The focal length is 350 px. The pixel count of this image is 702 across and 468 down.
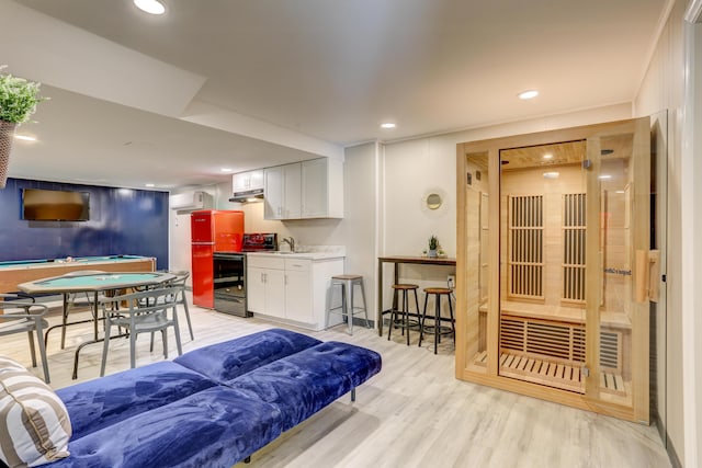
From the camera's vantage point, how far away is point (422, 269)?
446cm

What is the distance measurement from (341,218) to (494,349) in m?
2.77

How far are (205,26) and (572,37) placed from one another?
89.2 inches

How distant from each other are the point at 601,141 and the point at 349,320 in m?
3.20

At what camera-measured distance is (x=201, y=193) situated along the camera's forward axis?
24.0 ft

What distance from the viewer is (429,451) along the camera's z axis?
2041mm

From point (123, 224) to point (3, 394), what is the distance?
25.3 feet

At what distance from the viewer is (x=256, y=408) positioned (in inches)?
67.1

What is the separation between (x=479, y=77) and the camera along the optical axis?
278cm

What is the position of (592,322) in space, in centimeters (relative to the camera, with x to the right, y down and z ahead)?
(175, 64, 254)

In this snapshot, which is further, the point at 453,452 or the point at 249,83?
the point at 249,83

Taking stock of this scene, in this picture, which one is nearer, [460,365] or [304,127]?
[460,365]

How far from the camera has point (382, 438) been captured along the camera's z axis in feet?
7.09

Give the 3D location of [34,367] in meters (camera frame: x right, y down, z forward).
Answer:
(-3.02, 1.28, 3.34)

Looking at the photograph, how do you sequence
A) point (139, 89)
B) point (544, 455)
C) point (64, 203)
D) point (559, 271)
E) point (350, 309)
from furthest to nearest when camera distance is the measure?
1. point (64, 203)
2. point (350, 309)
3. point (559, 271)
4. point (139, 89)
5. point (544, 455)

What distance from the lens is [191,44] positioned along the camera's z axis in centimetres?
225

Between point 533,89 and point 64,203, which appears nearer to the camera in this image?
point 533,89

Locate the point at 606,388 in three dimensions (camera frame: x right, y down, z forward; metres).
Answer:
(1.81, 1.10, 2.49)

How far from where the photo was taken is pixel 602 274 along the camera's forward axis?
8.28ft

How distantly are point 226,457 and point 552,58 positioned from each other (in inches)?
122

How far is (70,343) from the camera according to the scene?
4.11m

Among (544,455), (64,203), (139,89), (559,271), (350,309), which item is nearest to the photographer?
(544,455)

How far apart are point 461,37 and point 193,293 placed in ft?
19.1
